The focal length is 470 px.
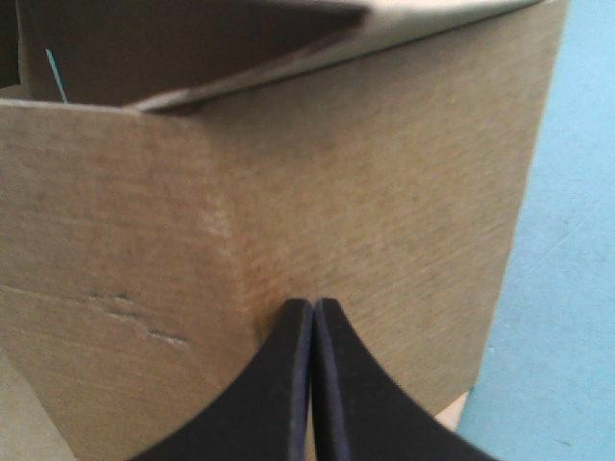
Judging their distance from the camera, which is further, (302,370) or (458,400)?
(458,400)

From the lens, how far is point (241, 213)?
0.102 m

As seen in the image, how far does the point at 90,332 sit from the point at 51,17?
23.5 centimetres

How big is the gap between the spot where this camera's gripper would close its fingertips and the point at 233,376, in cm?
2.4

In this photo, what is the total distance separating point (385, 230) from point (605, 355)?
0.165 metres

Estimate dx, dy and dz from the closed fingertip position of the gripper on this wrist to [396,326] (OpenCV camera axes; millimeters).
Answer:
(30, 9, 42)

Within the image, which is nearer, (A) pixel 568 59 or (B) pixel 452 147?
(B) pixel 452 147

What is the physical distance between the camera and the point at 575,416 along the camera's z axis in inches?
8.58

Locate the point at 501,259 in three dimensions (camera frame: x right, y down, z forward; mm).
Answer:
(79, 21, 193)

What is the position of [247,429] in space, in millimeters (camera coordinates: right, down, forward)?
(-8, 31, 66)

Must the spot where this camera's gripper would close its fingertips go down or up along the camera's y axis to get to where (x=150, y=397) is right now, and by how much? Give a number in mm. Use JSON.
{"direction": "down", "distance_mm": 27}

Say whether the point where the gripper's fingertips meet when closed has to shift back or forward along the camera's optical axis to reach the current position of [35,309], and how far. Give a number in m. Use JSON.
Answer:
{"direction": "forward", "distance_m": 0.026}

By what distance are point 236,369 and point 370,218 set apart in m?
0.053

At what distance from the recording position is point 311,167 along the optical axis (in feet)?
0.364

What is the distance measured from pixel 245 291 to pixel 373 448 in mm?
55

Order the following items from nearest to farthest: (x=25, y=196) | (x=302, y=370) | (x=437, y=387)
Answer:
1. (x=302, y=370)
2. (x=25, y=196)
3. (x=437, y=387)

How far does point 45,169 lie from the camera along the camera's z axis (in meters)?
0.110

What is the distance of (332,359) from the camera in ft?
0.291

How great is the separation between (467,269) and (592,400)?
0.344ft

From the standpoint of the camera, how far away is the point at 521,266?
0.266 metres

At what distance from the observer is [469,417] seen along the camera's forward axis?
22.6 cm

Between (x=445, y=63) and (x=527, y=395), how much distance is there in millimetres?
176

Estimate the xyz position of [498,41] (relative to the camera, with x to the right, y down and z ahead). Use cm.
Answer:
(5.4, -4.7, 13.4)

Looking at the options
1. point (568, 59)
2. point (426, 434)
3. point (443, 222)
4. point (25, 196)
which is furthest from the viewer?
point (568, 59)

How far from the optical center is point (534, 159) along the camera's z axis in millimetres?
309

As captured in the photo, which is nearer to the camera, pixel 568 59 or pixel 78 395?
pixel 78 395

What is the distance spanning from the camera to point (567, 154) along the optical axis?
1.005ft
